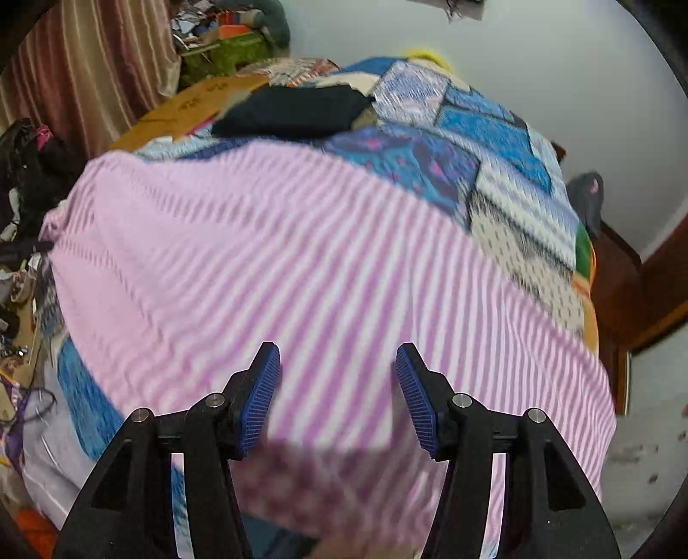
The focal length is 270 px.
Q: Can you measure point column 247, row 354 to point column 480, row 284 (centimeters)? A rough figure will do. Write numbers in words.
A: nineteen centimetres
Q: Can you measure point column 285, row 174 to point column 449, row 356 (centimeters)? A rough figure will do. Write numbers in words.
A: twenty-one centimetres
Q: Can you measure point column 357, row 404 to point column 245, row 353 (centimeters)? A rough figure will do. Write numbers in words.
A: seven centimetres
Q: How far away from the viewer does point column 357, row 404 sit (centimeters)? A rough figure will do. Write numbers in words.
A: thirteen centimetres
